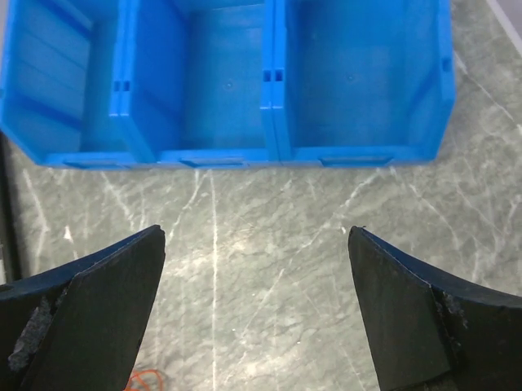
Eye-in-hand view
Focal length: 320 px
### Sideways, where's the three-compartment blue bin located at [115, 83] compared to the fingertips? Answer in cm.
left: 14.8 centimeters

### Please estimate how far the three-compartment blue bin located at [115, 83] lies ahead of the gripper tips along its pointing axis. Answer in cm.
20.5 centimeters

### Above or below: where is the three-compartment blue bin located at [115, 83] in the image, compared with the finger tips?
above

